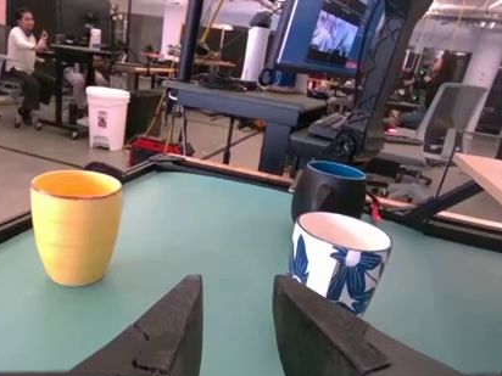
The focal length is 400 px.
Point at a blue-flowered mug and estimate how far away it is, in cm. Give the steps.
Location: (340, 258)
Endpoints: (291, 235), (380, 276)
Span in pixels = √((380 − 291)² + (276 − 235)²) = 98 px
Real span ≈ 7.9 cm
Distance = focal length × real span / span in pixels = 400 × 7.9 / 98 = 32.2 cm
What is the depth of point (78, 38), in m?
3.983
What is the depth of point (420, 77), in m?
3.856
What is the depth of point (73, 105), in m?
4.086
